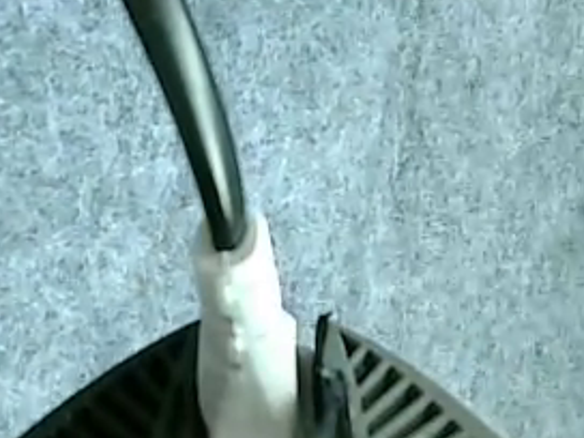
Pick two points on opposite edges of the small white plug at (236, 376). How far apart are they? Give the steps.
Physical span ≈ 1.2 cm
Opposite edges: (196, 379), (297, 372)
Span in the image = √((297 - 196)² + (379 - 372)²) = 101 px
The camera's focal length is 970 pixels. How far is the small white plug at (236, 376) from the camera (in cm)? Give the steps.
Depth = focal length × physical span / span in the image = 970 × 1.2 / 101 = 11.5 cm
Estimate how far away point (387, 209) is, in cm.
19.6
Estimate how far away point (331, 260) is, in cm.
19.1
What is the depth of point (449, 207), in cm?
20.4
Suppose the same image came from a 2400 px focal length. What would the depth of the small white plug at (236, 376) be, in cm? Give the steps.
Depth = focal length × physical span / span in the image = 2400 × 1.2 / 101 = 28.5 cm
